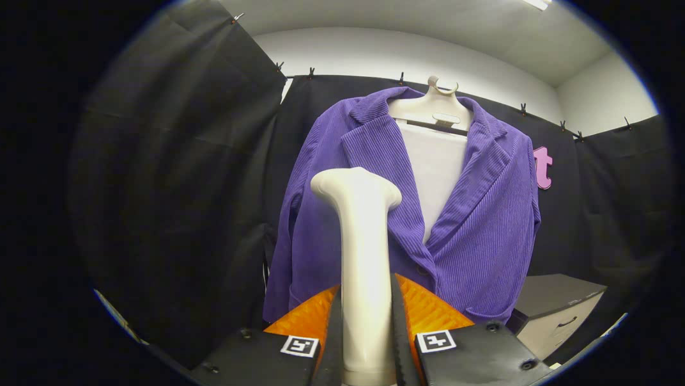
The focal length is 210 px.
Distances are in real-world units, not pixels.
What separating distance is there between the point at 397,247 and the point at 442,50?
2.158m

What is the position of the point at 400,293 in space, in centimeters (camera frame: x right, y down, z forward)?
(3.1, 6.4, 10.1)

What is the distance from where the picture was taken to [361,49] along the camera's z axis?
1402mm

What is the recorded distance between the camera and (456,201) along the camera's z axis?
0.251m

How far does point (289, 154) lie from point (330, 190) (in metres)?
1.006

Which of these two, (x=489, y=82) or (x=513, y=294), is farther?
(x=489, y=82)

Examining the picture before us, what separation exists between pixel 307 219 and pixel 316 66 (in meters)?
1.637

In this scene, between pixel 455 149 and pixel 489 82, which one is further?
pixel 489 82

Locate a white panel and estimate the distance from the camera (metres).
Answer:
[436, 169], 0.284 metres

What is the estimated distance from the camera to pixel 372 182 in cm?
17.0

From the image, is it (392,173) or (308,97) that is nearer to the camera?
(392,173)

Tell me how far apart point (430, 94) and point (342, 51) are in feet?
5.227

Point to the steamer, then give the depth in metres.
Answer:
[361,260], 0.118 metres

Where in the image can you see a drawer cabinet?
(556,318)

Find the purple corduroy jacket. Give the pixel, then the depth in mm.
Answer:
[485, 228], 244 mm

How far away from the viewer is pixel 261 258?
1.024 metres

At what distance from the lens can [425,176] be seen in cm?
28.4

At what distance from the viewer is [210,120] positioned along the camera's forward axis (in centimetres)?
67.5

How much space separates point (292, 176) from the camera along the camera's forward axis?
0.316m

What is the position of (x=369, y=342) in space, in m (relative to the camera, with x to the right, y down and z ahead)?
(0.010, 0.081, 0.074)

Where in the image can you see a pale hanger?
(433, 107)

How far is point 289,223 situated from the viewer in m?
0.301
